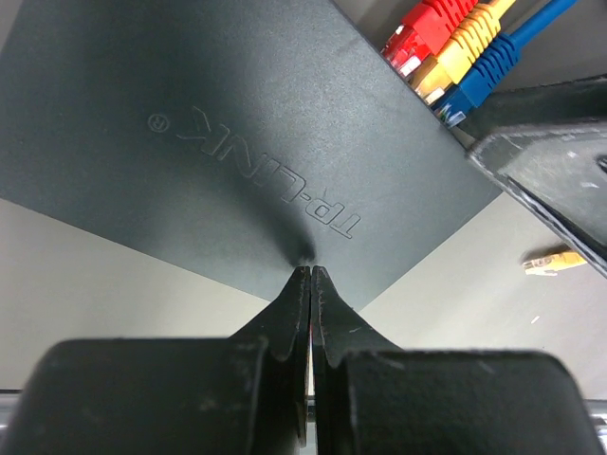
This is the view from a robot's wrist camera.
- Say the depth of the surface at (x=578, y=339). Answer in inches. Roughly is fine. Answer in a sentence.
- The surface at (x=578, y=339) lies at roughly 14in from the camera.
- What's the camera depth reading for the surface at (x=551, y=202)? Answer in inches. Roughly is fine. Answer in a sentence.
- From the viewpoint of this photo, the surface at (x=551, y=202) is 5in away.
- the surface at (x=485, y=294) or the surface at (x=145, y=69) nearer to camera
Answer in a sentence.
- Between the surface at (x=485, y=294) and the surface at (x=145, y=69), the one closer to the camera is the surface at (x=145, y=69).
